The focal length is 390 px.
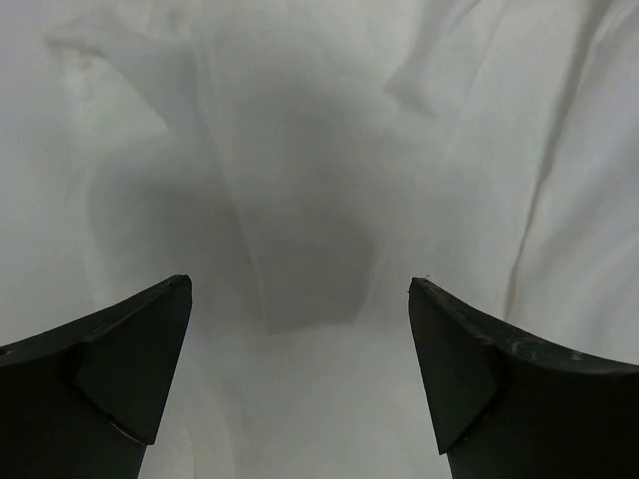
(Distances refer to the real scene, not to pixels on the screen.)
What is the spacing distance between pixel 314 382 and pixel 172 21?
7.99 inches

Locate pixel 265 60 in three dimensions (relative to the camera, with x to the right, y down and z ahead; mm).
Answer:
(-20, -78, 167)

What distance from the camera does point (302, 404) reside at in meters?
0.247

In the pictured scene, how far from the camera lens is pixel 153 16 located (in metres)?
0.161

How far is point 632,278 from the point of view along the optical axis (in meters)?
0.193

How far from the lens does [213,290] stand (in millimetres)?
215

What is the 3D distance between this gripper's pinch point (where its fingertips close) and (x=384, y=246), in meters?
0.068

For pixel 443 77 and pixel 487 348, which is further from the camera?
pixel 443 77

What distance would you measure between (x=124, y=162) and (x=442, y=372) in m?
0.167

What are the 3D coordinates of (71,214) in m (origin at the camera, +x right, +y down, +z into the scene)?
(-0.124, -0.015, 0.200)

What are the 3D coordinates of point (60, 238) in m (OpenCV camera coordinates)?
(-0.133, -0.003, 0.206)

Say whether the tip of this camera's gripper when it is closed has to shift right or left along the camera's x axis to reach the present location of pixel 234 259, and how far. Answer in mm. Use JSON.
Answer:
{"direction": "left", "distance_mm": 36}

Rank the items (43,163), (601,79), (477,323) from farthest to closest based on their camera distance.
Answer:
(43,163)
(601,79)
(477,323)

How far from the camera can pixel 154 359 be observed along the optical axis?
0.117m

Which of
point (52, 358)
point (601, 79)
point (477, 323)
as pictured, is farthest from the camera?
point (601, 79)

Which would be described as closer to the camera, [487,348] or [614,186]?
[487,348]

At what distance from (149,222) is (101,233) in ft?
0.091

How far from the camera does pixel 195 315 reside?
8.75 inches

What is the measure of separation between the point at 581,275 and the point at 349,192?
0.124 metres

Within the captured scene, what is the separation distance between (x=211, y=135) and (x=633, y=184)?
197mm

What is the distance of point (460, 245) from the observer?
19.8cm

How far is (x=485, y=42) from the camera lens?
0.523 feet

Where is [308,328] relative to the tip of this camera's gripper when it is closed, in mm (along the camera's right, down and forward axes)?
(3, 32, 73)

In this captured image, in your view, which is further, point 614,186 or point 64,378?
point 614,186

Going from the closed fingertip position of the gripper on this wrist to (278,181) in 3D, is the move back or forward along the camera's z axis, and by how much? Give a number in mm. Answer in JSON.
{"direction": "forward", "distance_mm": 39}

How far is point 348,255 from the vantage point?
0.203 m

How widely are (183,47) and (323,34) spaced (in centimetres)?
6.0
